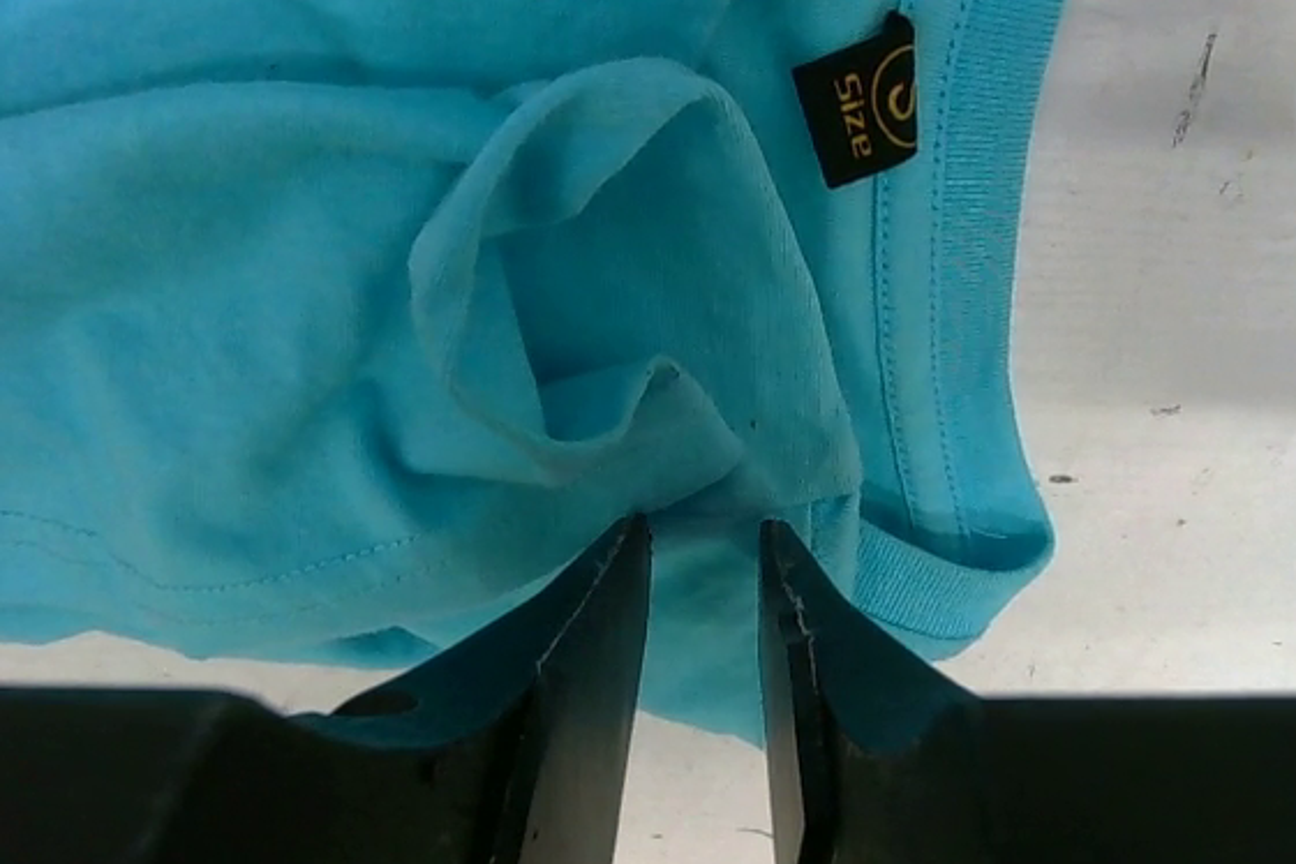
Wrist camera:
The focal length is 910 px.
will need to grip the small dark size label, how wide is it
14 mm

Length of the straight line joining the teal cloth seen at (428, 248) and the small dark size label seen at (860, 93)?
57 mm

